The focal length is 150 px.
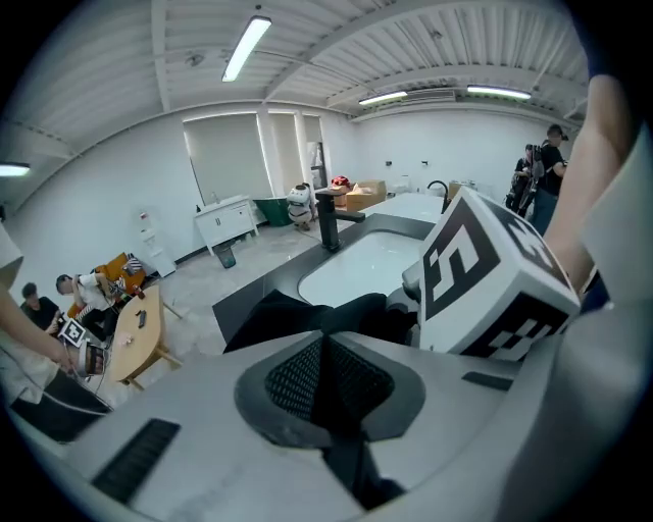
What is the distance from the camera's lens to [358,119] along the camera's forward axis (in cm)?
386.3

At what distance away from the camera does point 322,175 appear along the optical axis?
14.624 feet

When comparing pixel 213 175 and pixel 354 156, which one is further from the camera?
pixel 354 156

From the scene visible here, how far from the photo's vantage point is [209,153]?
226.7cm

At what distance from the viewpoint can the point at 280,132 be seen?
3.04 meters

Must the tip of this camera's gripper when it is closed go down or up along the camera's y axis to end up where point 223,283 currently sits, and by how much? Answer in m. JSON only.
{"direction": "down", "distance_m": 0.273}

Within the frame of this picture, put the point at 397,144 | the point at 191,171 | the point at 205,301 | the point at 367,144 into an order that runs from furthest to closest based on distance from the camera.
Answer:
the point at 367,144, the point at 397,144, the point at 191,171, the point at 205,301

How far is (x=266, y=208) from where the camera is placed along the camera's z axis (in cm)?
298.4

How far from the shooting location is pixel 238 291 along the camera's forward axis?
383 millimetres

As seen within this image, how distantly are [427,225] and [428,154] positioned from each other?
468.2cm

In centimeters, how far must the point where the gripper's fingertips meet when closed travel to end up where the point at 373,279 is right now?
31.9

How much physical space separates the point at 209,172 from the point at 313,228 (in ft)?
7.91

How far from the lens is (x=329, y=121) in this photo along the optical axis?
3702 mm

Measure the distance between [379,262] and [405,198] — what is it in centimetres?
193.4

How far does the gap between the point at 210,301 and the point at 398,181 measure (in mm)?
5259

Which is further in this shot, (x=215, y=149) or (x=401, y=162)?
(x=401, y=162)

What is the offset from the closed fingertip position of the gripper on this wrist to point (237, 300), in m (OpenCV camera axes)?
(-0.227, 0.054, 0.244)

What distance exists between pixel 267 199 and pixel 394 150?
412.0 centimetres

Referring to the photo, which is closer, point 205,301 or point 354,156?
point 205,301

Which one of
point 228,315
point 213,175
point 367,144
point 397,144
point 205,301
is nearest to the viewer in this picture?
point 228,315

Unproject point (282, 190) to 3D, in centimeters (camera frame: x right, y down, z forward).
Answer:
(-104.5, -172.0, 363.7)

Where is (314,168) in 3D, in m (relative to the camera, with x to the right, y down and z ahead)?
(-0.261, -2.648, 4.180)

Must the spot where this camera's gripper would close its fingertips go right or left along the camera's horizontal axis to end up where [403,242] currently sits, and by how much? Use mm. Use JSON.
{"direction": "right", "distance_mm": 287}

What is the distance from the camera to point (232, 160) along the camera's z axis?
103.35 inches

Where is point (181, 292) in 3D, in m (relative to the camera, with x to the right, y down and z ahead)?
(-1.981, 0.474, 1.668)

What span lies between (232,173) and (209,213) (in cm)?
112.2

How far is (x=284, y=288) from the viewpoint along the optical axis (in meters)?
0.38
